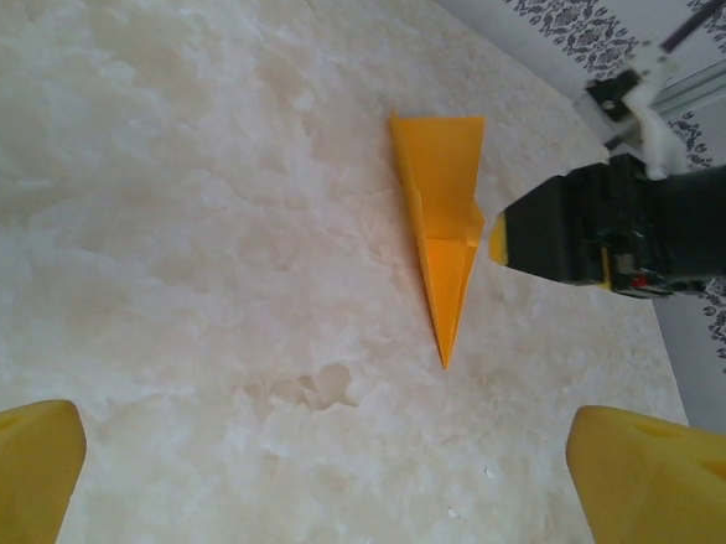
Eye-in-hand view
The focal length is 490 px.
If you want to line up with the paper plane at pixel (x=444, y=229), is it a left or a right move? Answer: Pretty sure it's right.
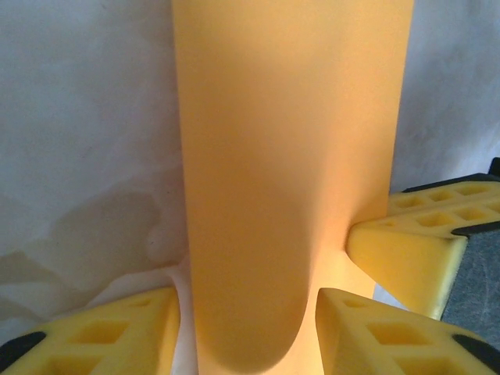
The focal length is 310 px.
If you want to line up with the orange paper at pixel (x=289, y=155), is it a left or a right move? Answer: Pretty sure it's right.
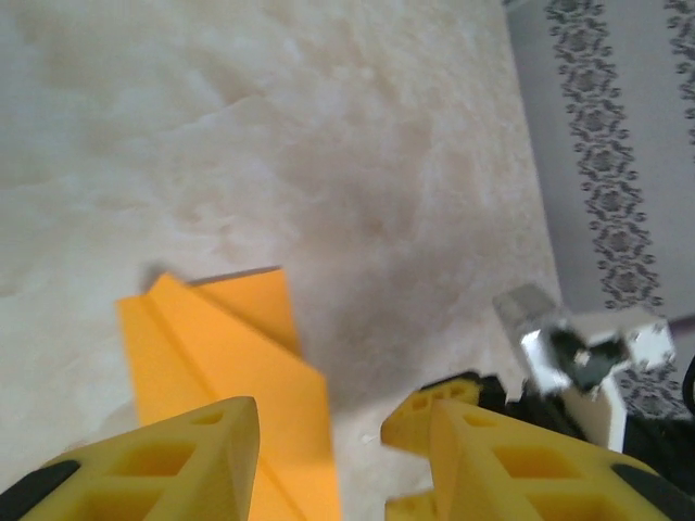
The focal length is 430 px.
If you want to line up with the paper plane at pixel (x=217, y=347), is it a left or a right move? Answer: Pretty sure it's left.
